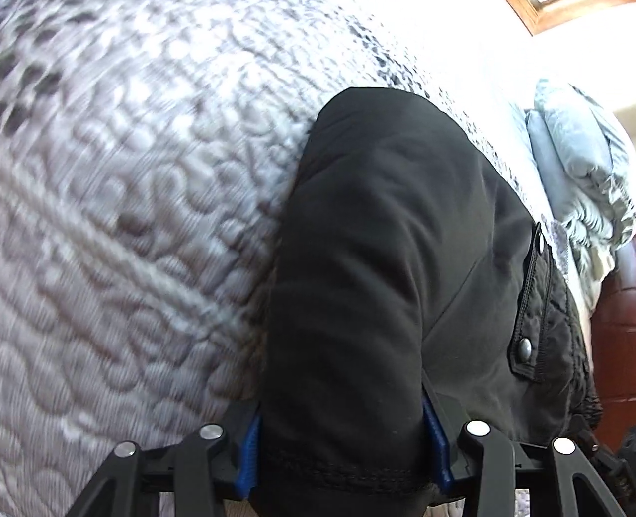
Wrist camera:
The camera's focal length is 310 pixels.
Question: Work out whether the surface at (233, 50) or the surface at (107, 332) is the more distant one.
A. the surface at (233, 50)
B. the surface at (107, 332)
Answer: A.

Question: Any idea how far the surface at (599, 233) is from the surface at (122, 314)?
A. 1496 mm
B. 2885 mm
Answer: A.

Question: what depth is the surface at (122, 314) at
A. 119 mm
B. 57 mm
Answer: A.

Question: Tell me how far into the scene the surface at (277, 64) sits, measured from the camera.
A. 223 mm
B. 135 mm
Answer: A.

